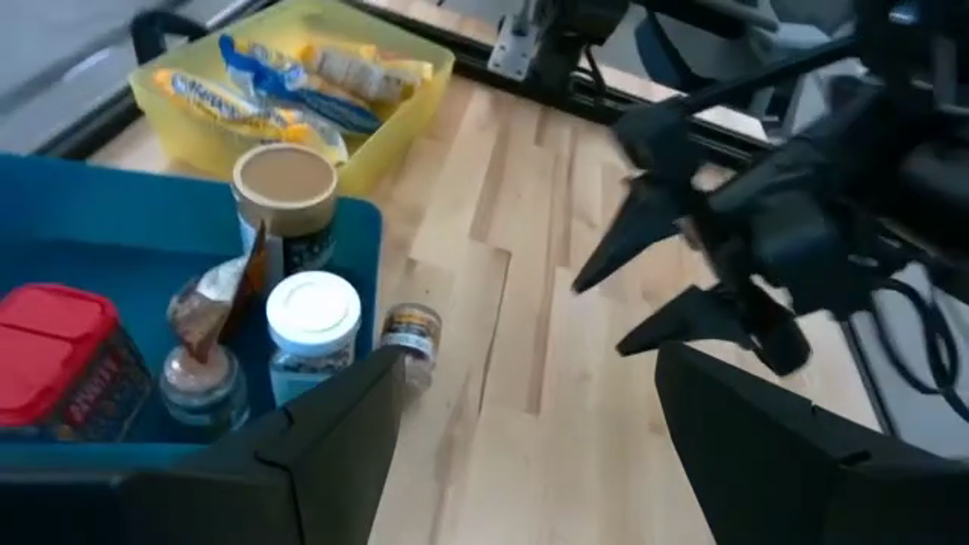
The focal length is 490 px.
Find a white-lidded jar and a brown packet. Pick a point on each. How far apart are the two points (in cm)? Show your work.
White-lidded jar: at (314, 300), depth ≈ 24.5 cm
Brown packet: at (206, 308), depth ≈ 26.9 cm
Offset across the image ≈ 6.9 cm
Depth offset = 26.9 - 24.5 = 2.4 cm
Distance = sqrt(offset across the image^2 + depth offset^2) = sqrt(6.9^2 + 2.4^2) = 7.3 cm
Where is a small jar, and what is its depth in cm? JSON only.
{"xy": [203, 386], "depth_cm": 25.3}
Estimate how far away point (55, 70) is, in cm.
166.9
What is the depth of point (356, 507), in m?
0.08
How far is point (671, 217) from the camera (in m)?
0.28
